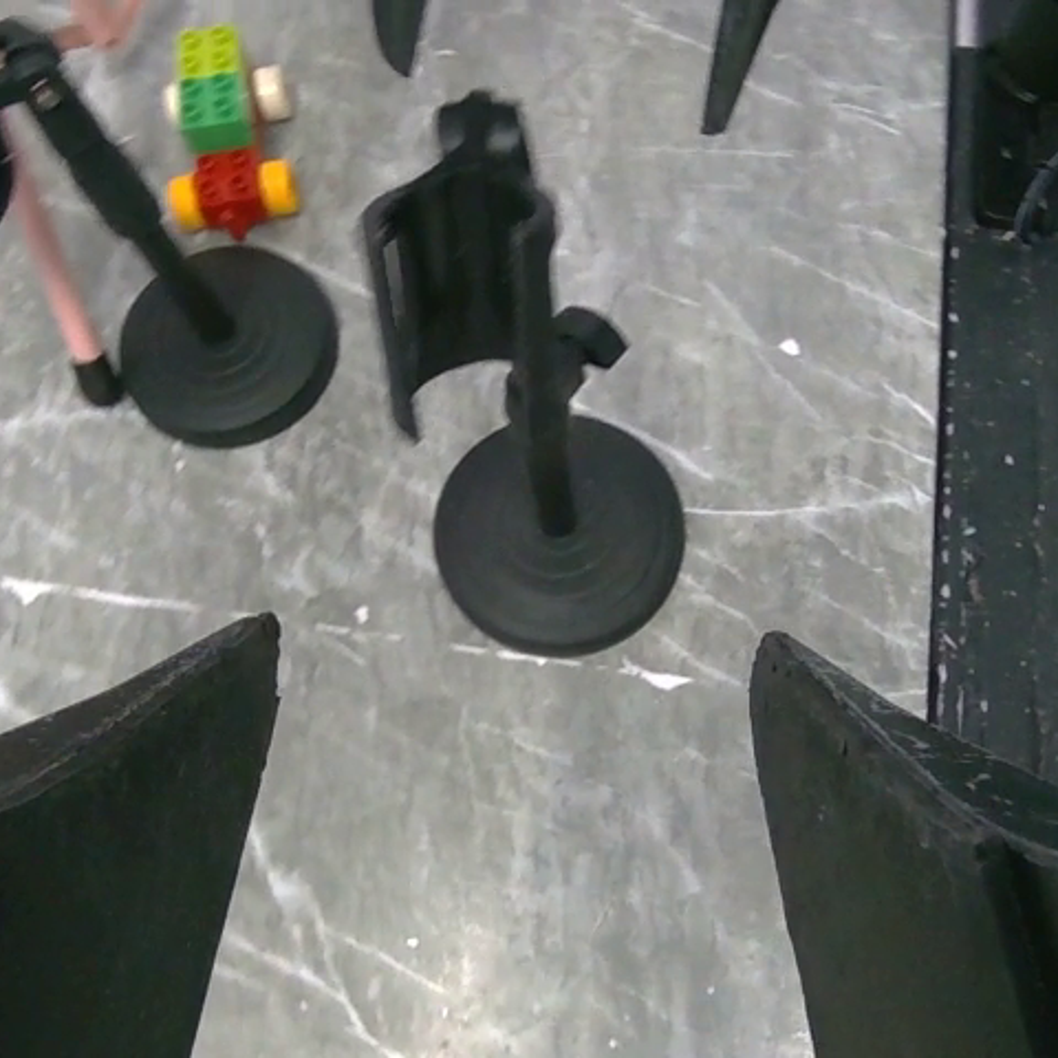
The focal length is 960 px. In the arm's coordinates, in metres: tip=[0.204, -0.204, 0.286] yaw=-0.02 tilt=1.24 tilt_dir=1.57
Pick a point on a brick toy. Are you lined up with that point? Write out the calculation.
Brick toy: pixel (228, 98)
Going straight down, the gripper lands at: (584, 799)
Gap right in the picture ≈ -0.177 m
Gap up in the picture ≈ 0.338 m
Picture right, in the arm's axes = (cos(yaw), sin(yaw)) = (cos(-0.02), sin(-0.02)) = (1.000, -0.020)
Picture up, in the arm's axes = (-sin(yaw), cos(yaw)) = (0.020, 1.000)
Move = gap right × picture right + gap up × picture up = -0.177 × (1.000, -0.020) + 0.338 × (0.020, 1.000) = (-0.170, 0.342) m
Goal = tip + move = (0.204, -0.204) + (-0.170, 0.342) = (0.034, 0.138) m
Length of the move = √((-0.170)² + 0.342²) = 0.382 m
Lined up (within 0.02 m)? 0.382 ≥ 0.02, so no
